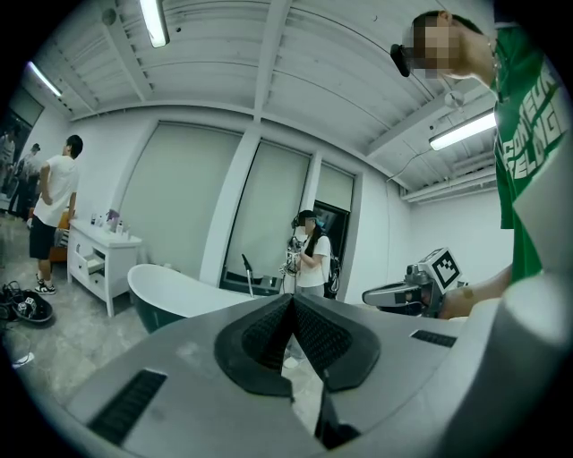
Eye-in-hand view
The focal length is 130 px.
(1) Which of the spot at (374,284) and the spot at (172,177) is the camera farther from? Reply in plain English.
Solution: The spot at (374,284) is deeper.
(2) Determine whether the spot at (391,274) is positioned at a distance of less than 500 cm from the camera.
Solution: yes
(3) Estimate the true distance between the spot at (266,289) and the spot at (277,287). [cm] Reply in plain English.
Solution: Straight line: 16 cm.
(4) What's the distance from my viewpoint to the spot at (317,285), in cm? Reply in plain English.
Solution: Its depth is about 116 cm.
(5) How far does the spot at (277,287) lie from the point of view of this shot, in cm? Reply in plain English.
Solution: The depth is 178 cm.
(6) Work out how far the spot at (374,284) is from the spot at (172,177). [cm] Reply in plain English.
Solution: ~327 cm
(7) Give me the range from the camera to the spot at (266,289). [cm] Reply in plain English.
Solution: 174 cm.
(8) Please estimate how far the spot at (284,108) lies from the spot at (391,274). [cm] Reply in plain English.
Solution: The distance is about 302 cm.
